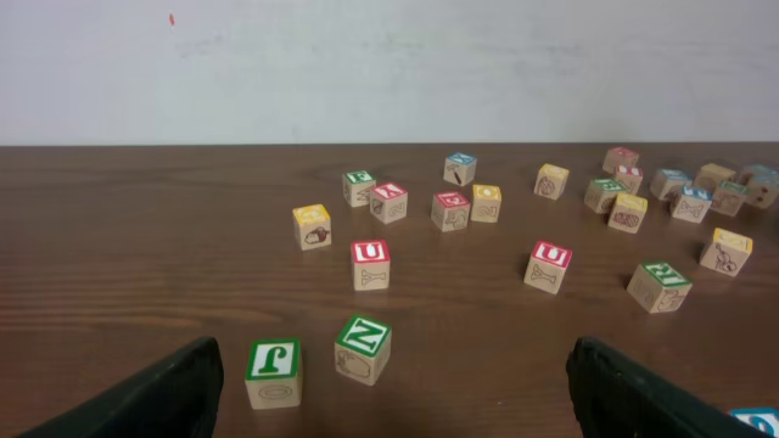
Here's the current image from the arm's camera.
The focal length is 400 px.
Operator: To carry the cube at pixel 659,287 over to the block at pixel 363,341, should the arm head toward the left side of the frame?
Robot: Yes.
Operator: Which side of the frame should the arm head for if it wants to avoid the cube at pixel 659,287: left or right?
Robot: Left.
